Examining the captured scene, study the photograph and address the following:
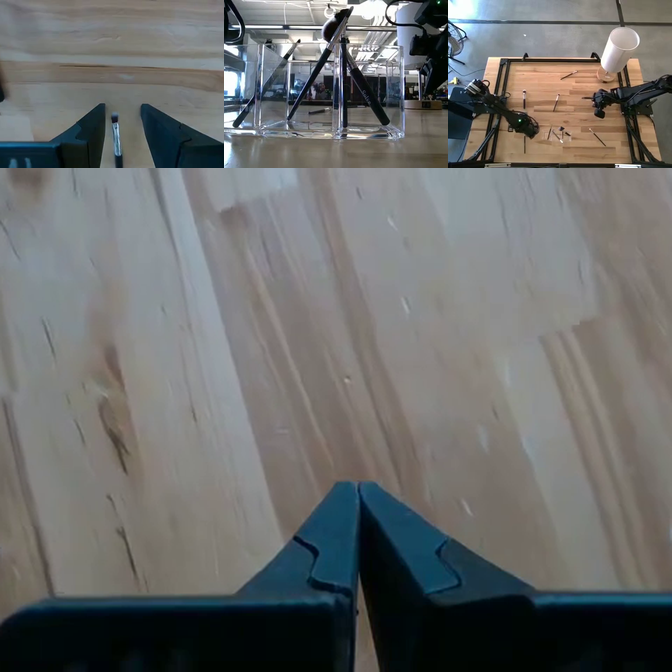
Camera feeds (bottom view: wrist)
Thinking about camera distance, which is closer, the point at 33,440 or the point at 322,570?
the point at 322,570

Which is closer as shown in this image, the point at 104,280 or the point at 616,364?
the point at 616,364

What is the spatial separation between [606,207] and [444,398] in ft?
0.291

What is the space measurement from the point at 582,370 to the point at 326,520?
0.118 metres

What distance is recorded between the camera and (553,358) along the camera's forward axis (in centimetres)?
15.8

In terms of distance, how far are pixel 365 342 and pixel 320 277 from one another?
0.101ft

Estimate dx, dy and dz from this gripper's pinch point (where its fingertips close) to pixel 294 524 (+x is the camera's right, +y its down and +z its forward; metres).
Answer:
(-0.021, 0.018, 0.051)

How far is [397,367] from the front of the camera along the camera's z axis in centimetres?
16.3

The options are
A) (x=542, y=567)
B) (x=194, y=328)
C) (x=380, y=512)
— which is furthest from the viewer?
(x=194, y=328)

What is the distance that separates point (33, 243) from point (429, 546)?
206 millimetres

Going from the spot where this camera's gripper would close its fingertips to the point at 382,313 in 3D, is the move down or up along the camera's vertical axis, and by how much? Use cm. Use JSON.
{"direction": "up", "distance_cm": 5.8}

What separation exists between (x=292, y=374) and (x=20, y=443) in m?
0.114

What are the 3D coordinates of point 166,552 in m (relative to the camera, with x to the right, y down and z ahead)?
(-0.062, 0.049, 0.164)

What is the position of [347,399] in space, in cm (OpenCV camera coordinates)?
(0.4, -0.7, 16.4)

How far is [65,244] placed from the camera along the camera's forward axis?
185 mm

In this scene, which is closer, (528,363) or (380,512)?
(380,512)

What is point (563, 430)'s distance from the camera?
0.509 ft

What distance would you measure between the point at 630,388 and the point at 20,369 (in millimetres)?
229

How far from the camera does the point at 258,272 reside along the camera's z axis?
0.174m

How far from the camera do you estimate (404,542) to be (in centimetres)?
7.4

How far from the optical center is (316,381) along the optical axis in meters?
0.166

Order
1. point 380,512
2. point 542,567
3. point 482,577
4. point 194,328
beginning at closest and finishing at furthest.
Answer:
1. point 482,577
2. point 380,512
3. point 542,567
4. point 194,328

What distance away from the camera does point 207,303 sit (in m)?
0.174

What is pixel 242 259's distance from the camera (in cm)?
17.5

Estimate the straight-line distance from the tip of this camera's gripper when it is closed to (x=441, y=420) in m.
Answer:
0.062

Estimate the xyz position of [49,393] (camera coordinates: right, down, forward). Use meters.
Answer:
(-0.115, -0.011, 0.177)

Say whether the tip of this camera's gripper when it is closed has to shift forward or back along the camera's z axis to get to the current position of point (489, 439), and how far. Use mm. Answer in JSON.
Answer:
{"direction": "forward", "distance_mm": 48}
